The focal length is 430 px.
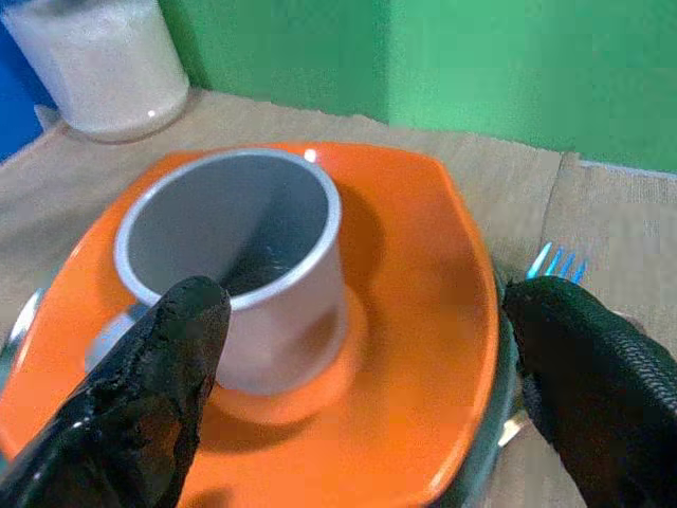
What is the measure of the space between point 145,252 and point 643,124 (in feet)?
0.952

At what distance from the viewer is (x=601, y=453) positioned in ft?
0.221

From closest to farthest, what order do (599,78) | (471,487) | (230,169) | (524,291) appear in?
(524,291)
(471,487)
(230,169)
(599,78)

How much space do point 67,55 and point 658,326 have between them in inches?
16.02

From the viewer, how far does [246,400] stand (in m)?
0.197

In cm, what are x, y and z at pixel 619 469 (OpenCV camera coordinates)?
(4.1, 3.2, 6.3)

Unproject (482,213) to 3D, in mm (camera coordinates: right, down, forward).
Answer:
(94, -24, 279)

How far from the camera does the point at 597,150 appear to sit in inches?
11.21

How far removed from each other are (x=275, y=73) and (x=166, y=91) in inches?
3.62

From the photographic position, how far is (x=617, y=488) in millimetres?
65

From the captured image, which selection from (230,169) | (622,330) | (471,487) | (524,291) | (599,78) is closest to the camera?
(622,330)

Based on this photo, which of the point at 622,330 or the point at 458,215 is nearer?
the point at 622,330

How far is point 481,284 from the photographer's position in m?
0.176

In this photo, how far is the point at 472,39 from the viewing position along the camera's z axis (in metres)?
0.268

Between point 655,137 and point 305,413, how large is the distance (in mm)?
264

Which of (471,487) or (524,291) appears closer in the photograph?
(524,291)

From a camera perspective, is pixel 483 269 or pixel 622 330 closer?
pixel 622 330

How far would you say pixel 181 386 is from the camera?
72mm

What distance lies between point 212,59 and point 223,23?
4.0 centimetres

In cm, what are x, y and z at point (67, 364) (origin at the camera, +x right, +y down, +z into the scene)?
(-11.1, 4.7, 17.6)

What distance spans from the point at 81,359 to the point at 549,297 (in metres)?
0.181

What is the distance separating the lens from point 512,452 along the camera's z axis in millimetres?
180

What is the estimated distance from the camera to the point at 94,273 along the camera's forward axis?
201mm
